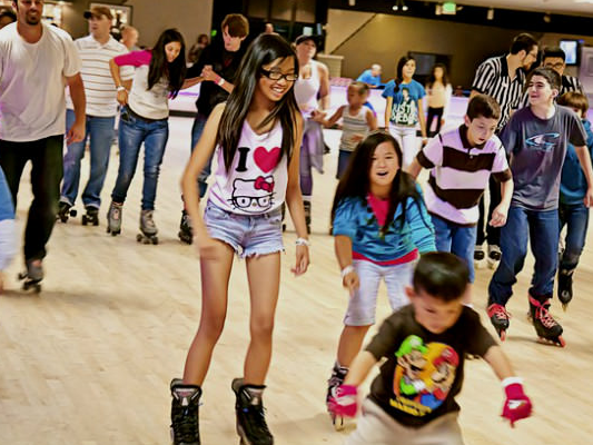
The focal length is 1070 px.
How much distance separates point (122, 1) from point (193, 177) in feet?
70.0

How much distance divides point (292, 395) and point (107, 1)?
820 inches

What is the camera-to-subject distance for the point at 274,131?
3096 millimetres

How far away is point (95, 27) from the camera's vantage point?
7069 millimetres

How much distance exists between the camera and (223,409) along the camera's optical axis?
11.9 feet

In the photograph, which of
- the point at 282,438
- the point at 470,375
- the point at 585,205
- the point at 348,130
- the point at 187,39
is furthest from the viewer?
the point at 187,39

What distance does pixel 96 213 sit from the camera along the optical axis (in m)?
7.19

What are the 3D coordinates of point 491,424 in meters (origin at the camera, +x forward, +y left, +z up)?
(3.70, -0.67, -0.70)

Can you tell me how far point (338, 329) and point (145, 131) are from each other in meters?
2.34

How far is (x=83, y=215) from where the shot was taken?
7261 millimetres

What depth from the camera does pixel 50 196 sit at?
4.96m

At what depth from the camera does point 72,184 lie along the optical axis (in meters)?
7.31

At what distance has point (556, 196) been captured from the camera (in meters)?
5.03

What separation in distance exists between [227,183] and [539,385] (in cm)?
186

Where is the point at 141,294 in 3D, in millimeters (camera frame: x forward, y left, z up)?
(5302, 765, -355)

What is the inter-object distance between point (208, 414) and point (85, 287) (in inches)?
77.8

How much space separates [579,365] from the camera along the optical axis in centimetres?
470

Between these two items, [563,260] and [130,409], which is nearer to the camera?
[130,409]

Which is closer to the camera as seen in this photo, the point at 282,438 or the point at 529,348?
the point at 282,438

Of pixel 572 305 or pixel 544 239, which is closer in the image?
pixel 544 239

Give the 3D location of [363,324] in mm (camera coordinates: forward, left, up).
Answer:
(3554, -221, -337)

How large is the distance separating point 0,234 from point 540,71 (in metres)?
2.83

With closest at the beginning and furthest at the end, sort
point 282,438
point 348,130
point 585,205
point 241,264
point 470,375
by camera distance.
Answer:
point 282,438 → point 470,375 → point 585,205 → point 241,264 → point 348,130
